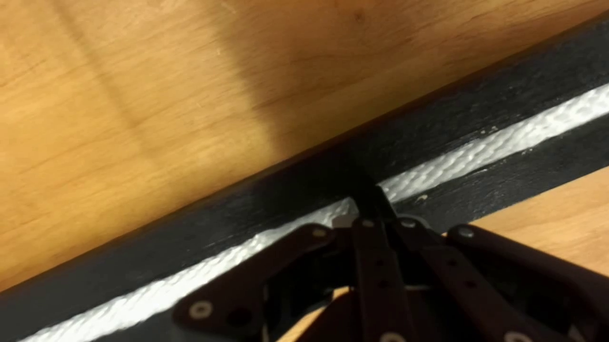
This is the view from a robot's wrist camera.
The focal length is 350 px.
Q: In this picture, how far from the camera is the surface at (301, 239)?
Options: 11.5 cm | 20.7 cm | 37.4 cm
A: 11.5 cm
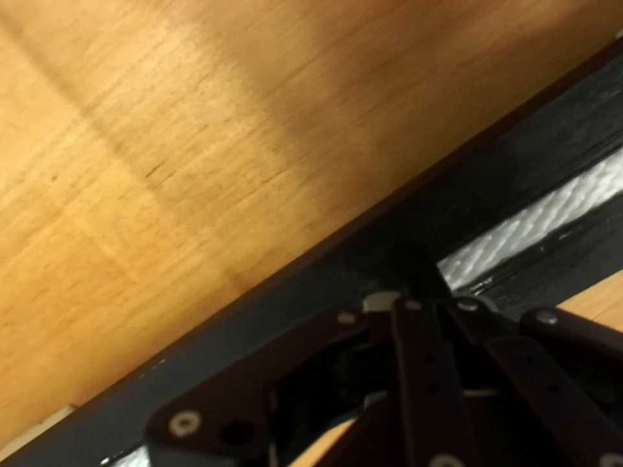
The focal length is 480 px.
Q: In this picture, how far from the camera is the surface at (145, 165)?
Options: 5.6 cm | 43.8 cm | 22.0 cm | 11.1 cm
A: 22.0 cm
